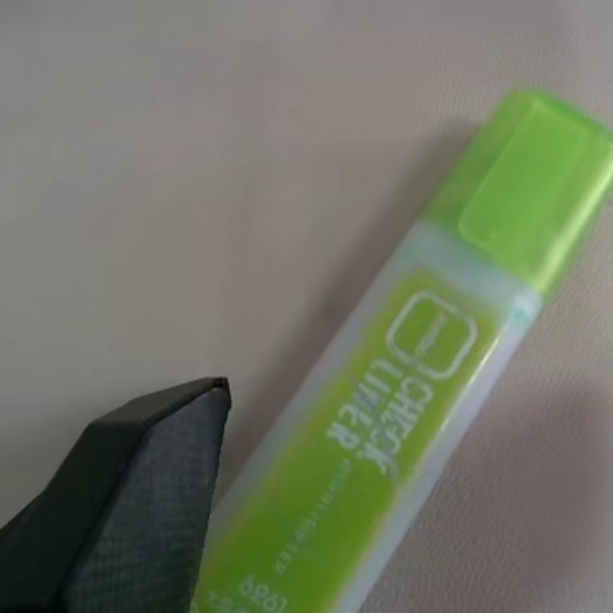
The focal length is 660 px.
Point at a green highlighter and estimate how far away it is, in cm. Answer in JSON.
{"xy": [397, 421], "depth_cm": 9.5}
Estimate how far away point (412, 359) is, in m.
0.097
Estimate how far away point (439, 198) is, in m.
0.105
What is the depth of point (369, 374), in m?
0.096
